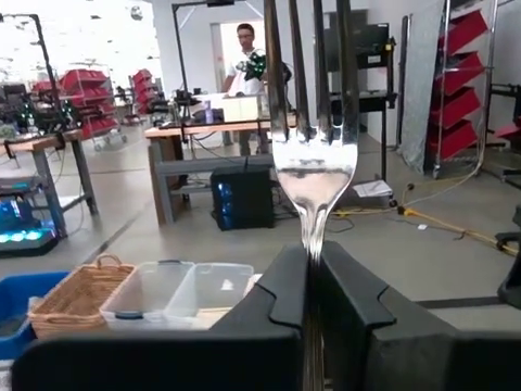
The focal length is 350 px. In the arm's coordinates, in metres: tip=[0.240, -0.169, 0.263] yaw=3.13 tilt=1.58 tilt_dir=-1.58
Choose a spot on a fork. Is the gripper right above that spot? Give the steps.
Fork: at (312, 163)
Going straight down, the gripper lands at: (314, 252)
Offset right in the picture ≈ 0.002 m
Offset up in the picture ≈ 0.008 m
Picture right, in the arm's axes = (cos(yaw), sin(yaw)) = (cos(3.13), sin(3.13)) = (-1.000, 0.012)
Picture up, in the arm's axes = (-sin(yaw), cos(yaw)) = (-0.012, -1.000)
Move = offset right * picture right + offset up * picture up = 0.002 * (-1.000, 0.012) + 0.008 * (-0.012, -1.000) = (-0.002, -0.008) m
Target = tip + move = (0.240, -0.169) + (-0.002, -0.008) = (0.238, -0.177) m
Length of the move = sqrt((-0.002)^2 + (-0.008)^2) = 0.008 m
Lined up (within 0.02 m)? 0.008 < 0.02, so yes
